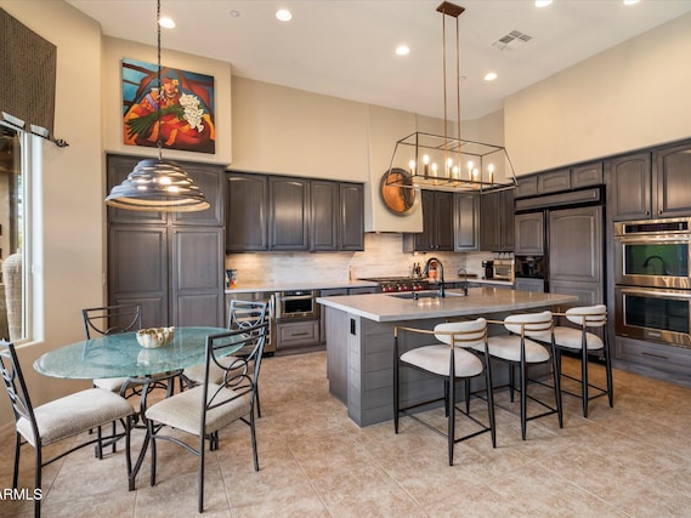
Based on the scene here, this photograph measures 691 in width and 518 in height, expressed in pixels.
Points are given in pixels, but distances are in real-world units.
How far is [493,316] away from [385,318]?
1.30m

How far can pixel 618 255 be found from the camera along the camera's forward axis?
404 centimetres

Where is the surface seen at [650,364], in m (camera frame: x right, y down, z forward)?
(3.16, 1.10, 3.79)

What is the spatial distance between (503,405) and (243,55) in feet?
14.8

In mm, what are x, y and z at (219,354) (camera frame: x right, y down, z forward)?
(-721, 547, 2069)

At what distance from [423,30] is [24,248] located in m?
4.24

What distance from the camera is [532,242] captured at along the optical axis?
4.97 metres

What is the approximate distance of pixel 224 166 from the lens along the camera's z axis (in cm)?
442

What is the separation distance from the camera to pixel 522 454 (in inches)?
94.1

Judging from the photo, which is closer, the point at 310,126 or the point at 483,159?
the point at 310,126

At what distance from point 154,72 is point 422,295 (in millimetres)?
3698

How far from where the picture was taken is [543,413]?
9.76 feet

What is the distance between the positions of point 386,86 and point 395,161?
1152mm

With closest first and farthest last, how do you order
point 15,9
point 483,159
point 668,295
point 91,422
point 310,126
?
point 91,422, point 15,9, point 668,295, point 310,126, point 483,159

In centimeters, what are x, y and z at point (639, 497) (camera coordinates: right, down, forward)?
(158, 129, 196)

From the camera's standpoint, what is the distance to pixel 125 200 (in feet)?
8.55

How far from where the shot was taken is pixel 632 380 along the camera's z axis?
376cm

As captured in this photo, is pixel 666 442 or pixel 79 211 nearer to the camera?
pixel 666 442

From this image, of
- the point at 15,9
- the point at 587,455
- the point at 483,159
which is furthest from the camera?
the point at 483,159

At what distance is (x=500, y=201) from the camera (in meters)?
5.71

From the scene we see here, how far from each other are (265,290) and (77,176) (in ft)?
7.36

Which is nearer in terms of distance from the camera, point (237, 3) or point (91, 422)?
point (91, 422)

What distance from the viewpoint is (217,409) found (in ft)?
6.75
